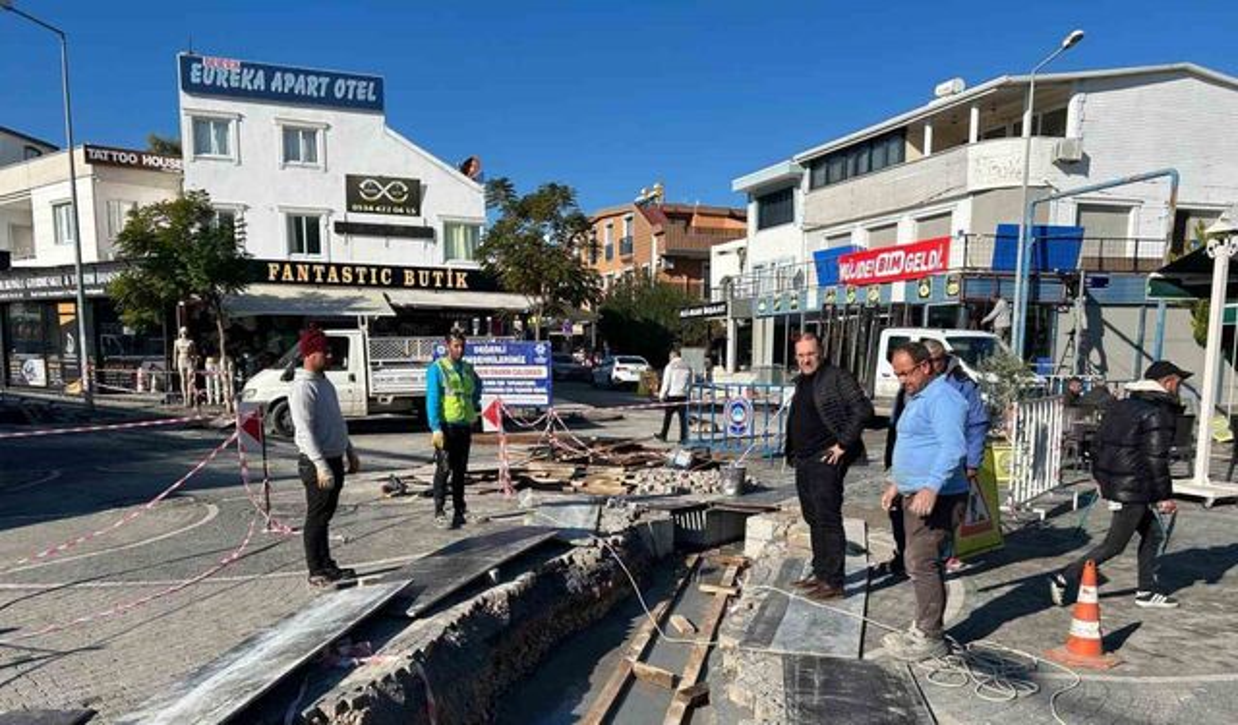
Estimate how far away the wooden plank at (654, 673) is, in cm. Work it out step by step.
Edge pixels: (630, 666), (678, 682)
Actual size ~ 32.9 cm
Size in the image = sqrt((678 - 630)**2 + (682 - 666)**2) = 51 px
Focal length ~ 740 px
Distance = focal length * actual size / size in the image = 740 * 32.9 / 51 = 477.4 cm
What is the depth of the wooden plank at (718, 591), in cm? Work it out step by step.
Edge pixels: (698, 587), (737, 592)
Actual size ~ 34.5 cm
Size in the image = sqrt((737 - 698)**2 + (592 - 587)**2) = 39 px
Distance = focal length * actual size / size in the image = 740 * 34.5 / 39 = 654.6 cm
